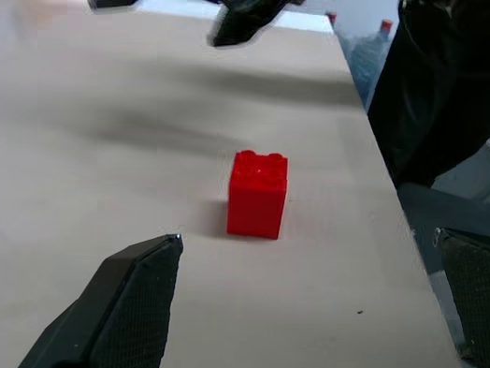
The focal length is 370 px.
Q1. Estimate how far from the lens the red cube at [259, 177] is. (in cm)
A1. Roughly 19.7 cm.

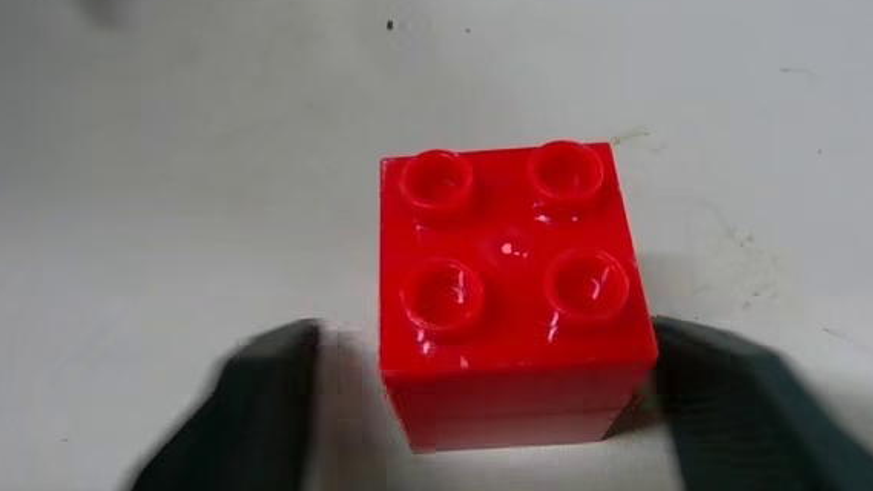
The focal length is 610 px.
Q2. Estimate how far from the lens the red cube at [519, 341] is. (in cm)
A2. Roughly 7.5 cm.

